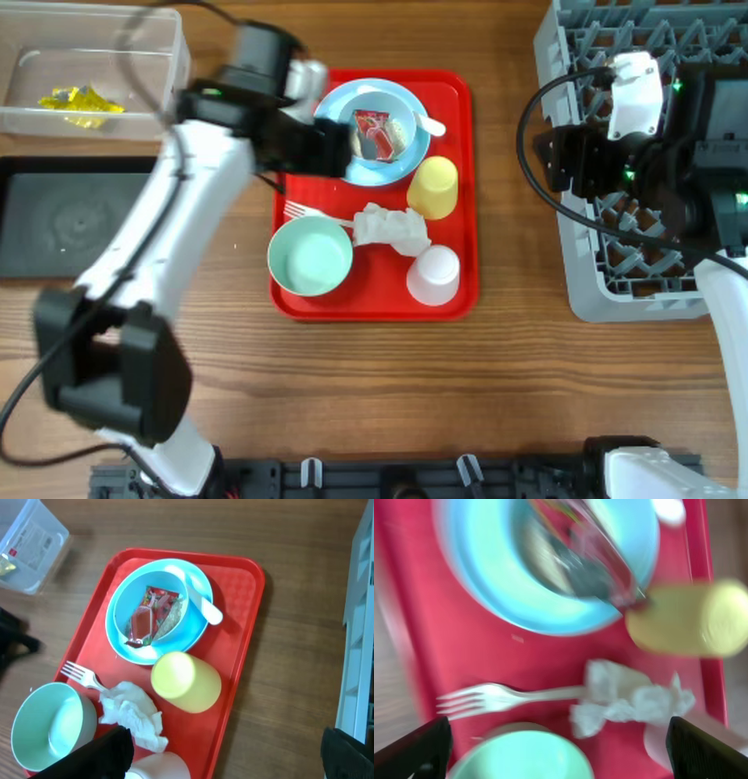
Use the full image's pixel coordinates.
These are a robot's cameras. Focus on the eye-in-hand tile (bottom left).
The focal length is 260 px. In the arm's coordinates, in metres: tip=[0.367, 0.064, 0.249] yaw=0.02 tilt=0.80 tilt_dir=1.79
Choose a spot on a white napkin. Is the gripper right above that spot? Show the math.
White napkin: at (136, 712)
Spot straight below the gripper: (268, 740)
Offset right in the picture ≈ -0.149 m
Offset up in the picture ≈ 0.030 m
Picture right, in the arm's axes = (cos(yaw), sin(yaw)) = (cos(0.02), sin(0.02)) = (1.000, 0.020)
Picture up, in the arm's axes = (-sin(yaw), cos(yaw)) = (-0.020, 1.000)
Move = offset right × picture right + offset up × picture up = -0.149 × (1.000, 0.020) + 0.030 × (-0.020, 1.000) = (-0.150, 0.027) m
Goal = tip + move = (0.367, 0.064) + (-0.150, 0.027) = (0.217, 0.091) m
Length of the move = √((-0.150)² + 0.027²) = 0.152 m
Lined up (within 0.02 m)? 0.152 ≥ 0.02, so no
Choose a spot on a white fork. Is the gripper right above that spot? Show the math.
White fork: at (80, 674)
Spot straight below the gripper: (268, 740)
Offset right in the picture ≈ -0.298 m
Offset up in the picture ≈ 0.099 m
Picture right, in the arm's axes = (cos(yaw), sin(yaw)) = (cos(0.02), sin(0.02)) = (1.000, 0.020)
Picture up, in the arm's axes = (-sin(yaw), cos(yaw)) = (-0.020, 1.000)
Move = offset right × picture right + offset up × picture up = -0.298 × (1.000, 0.020) + 0.099 × (-0.020, 1.000) = (-0.300, 0.093) m
Goal = tip + move = (0.367, 0.064) + (-0.300, 0.093) = (0.067, 0.157) m
Length of the move = √((-0.300)² + 0.093²) = 0.314 m
Lined up (within 0.02 m)? 0.314 ≥ 0.02, so no
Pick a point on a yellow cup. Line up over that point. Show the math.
Yellow cup: at (185, 682)
Spot straight below the gripper: (268, 740)
Offset right in the picture ≈ -0.084 m
Offset up in the picture ≈ 0.061 m
Picture right, in the arm's axes = (cos(yaw), sin(yaw)) = (cos(0.02), sin(0.02)) = (1.000, 0.020)
Picture up, in the arm's axes = (-sin(yaw), cos(yaw)) = (-0.020, 1.000)
Move = offset right × picture right + offset up × picture up = -0.084 × (1.000, 0.020) + 0.061 × (-0.020, 1.000) = (-0.085, 0.059) m
Goal = tip + move = (0.367, 0.064) + (-0.085, 0.059) = (0.282, 0.123) m
Length of the move = √((-0.085)² + 0.059²) = 0.103 m
Lined up before the move (within 0.02 m)? 0.103 ≥ 0.02, so no
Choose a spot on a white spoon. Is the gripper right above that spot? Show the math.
White spoon: at (206, 605)
Spot straight below the gripper: (268, 740)
Offset right in the picture ≈ -0.077 m
Offset up in the picture ≈ 0.184 m
Picture right, in the arm's axes = (cos(yaw), sin(yaw)) = (cos(0.02), sin(0.02)) = (1.000, 0.020)
Picture up, in the arm's axes = (-sin(yaw), cos(yaw)) = (-0.020, 1.000)
Move = offset right × picture right + offset up × picture up = -0.077 × (1.000, 0.020) + 0.184 × (-0.020, 1.000) = (-0.081, 0.182) m
Goal = tip + move = (0.367, 0.064) + (-0.081, 0.182) = (0.286, 0.246) m
Length of the move = √((-0.081)² + 0.182²) = 0.199 m
Lined up (within 0.02 m)? 0.199 ≥ 0.02, so no
